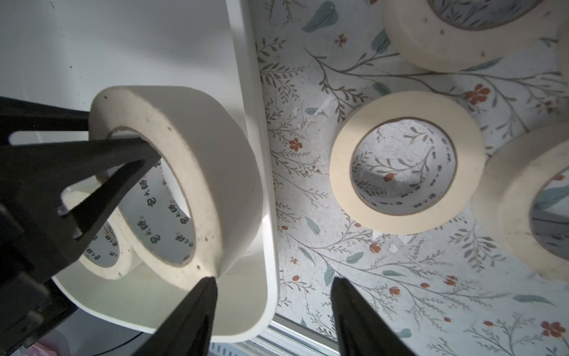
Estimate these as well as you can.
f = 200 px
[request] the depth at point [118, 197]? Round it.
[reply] around 13 cm
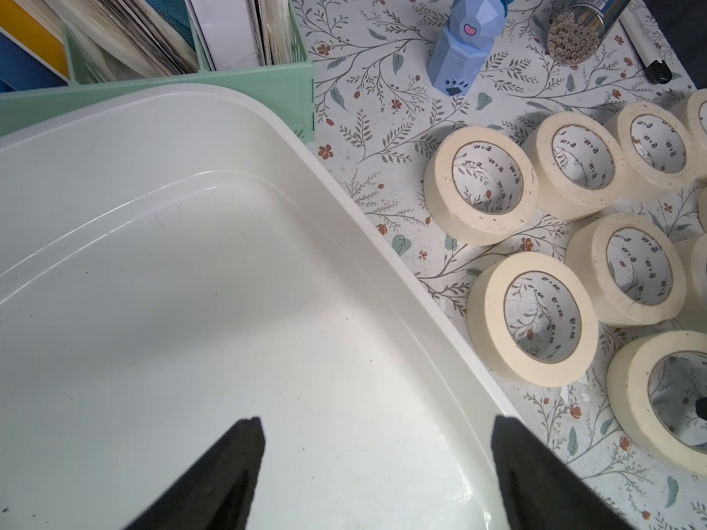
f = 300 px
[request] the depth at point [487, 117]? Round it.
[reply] around 36 cm
